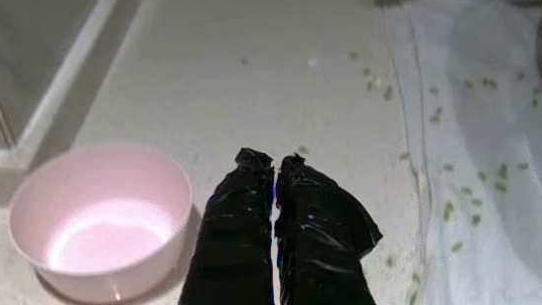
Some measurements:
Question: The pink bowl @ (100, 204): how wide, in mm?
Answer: Around 114 millimetres

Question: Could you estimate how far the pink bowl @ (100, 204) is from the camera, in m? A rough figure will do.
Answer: Around 0.47 metres

